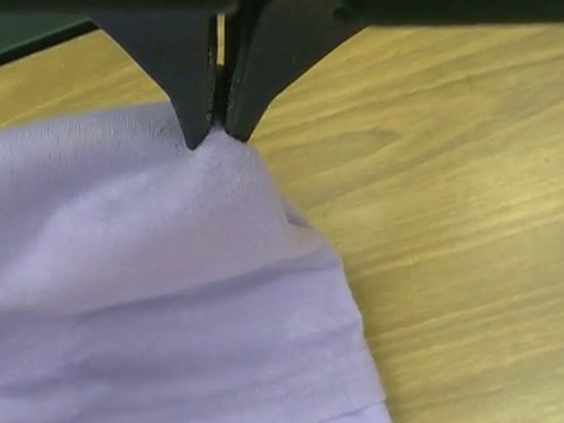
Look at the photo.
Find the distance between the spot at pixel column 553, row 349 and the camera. 10.0 inches
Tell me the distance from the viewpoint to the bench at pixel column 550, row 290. 10.3 inches
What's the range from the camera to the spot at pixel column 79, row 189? 5.9 inches
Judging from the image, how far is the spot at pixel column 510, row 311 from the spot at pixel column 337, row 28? 8.1 inches
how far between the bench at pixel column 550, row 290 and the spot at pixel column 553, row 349 0.9 inches
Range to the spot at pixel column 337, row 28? 3.2 inches
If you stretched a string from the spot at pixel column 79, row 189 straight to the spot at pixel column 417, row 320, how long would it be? 6.3 inches
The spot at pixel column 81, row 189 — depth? 5.9 inches
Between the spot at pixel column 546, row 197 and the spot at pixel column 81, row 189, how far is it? 7.7 inches
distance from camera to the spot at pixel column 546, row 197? 10.8 inches
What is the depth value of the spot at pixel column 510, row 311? 10.3 inches
